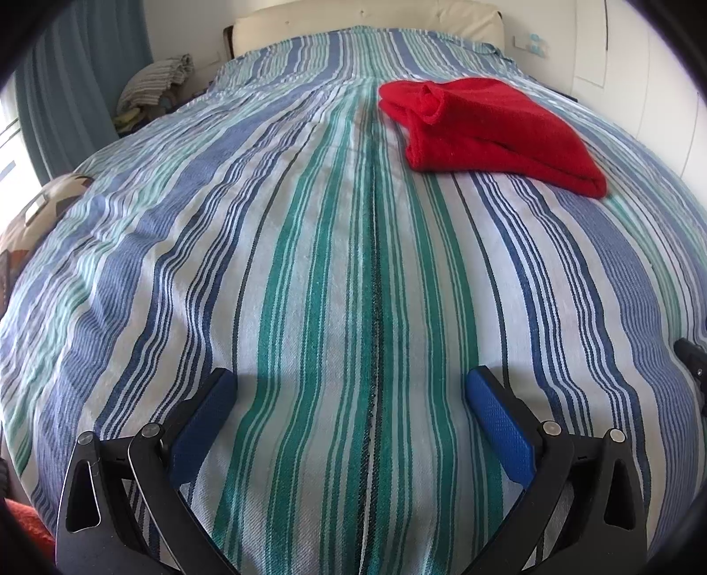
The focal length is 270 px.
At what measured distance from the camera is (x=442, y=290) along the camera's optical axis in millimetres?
104

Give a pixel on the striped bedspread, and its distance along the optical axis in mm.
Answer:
[309,265], 117 mm

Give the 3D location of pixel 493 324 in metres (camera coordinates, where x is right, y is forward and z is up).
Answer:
(0.055, 0.093, -0.012)

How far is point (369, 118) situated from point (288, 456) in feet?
0.99

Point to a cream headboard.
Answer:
(366, 22)

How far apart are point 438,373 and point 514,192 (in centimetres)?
13.6

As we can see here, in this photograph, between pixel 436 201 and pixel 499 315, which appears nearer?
pixel 499 315

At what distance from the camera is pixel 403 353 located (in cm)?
8.9

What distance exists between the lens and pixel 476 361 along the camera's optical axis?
86 mm

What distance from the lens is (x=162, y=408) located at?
0.08 meters

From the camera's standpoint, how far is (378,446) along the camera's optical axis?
7.1 centimetres

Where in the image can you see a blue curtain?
(79, 66)

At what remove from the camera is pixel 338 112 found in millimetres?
274

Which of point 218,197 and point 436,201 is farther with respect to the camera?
point 218,197

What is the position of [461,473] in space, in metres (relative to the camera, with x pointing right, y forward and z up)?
(0.033, 0.063, -0.053)

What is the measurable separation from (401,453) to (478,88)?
363mm

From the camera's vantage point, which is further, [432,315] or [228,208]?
[228,208]

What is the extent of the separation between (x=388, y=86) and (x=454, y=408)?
1.017ft

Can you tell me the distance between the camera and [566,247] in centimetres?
11.0

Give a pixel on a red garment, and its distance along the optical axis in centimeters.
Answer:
[491, 128], 14.6 centimeters

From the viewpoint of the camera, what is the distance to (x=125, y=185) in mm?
245
